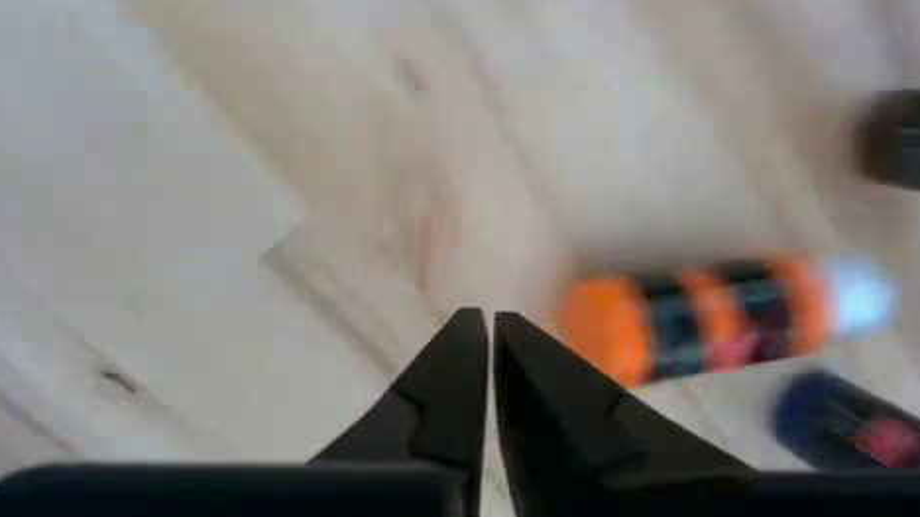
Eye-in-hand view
distance gripper fingertips→the bottle located at (716, 319)? The distance separating the bottle located at (716, 319) from the fingertips is 113 mm.
How far in the gripper's pointing direction does the white cap lie beyond the fingertips? The fingertips would draw even with the white cap after a forward move of 101 mm.
Compared with the jaws, is the white cap on the left or the right? To bring the tool in line with the white cap, nudge it right.
